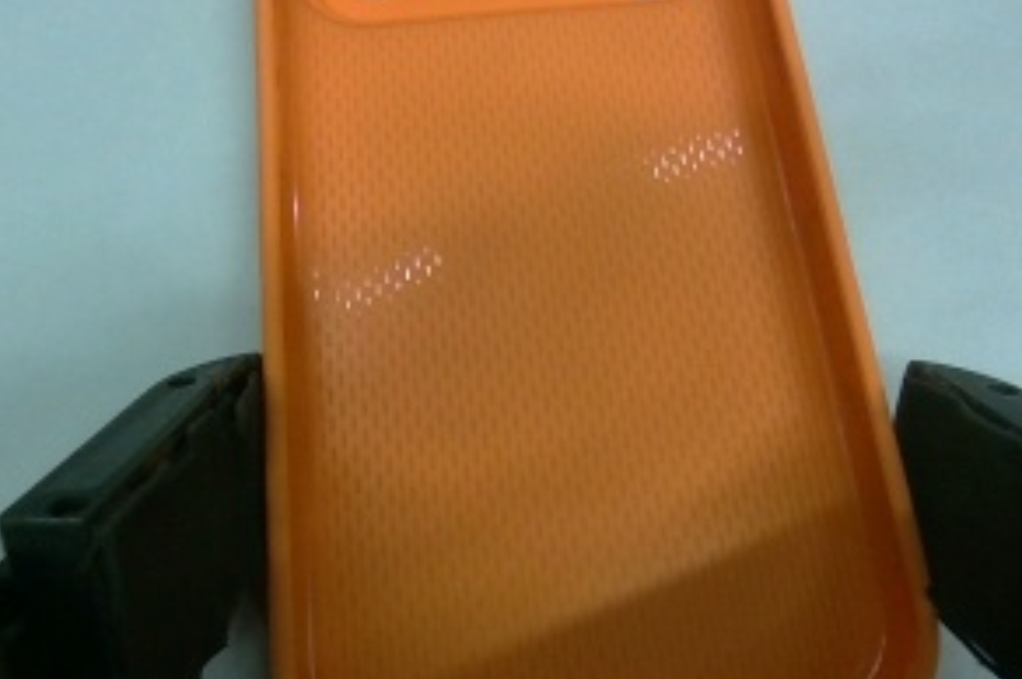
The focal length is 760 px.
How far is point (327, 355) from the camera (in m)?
0.093
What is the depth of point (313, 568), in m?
0.086
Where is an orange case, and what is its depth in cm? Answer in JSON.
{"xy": [596, 572], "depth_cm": 8.7}
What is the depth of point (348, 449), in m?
0.090
